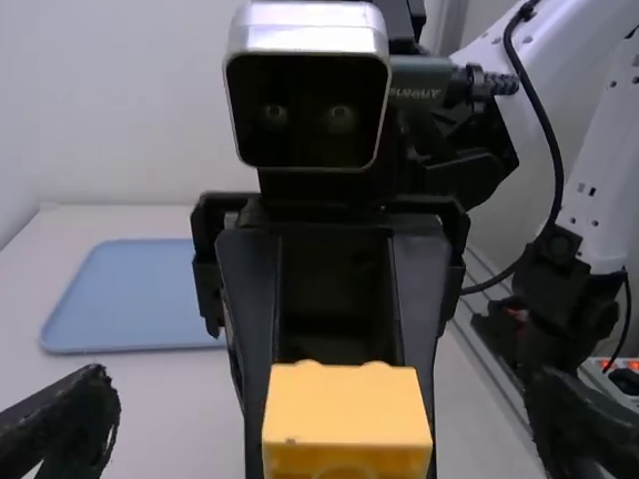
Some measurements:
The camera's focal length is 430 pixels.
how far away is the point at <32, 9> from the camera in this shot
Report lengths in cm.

70.0

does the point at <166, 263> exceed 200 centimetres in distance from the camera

no

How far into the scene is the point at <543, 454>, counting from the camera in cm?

9.0

